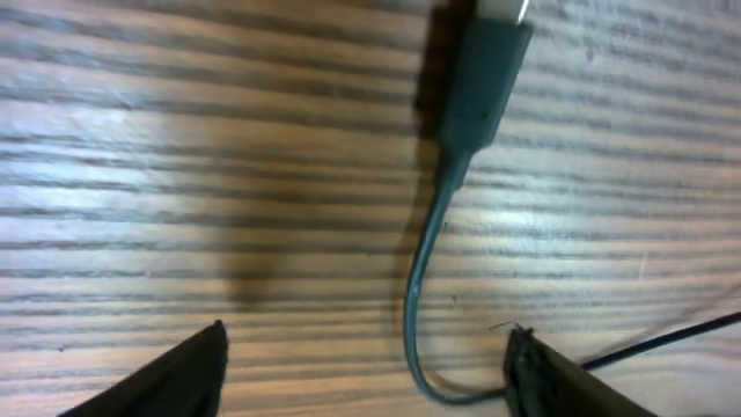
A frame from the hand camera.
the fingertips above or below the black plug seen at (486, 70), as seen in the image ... Below.
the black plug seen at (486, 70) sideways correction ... 0.8 inches right.
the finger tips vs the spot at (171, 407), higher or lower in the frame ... Higher.
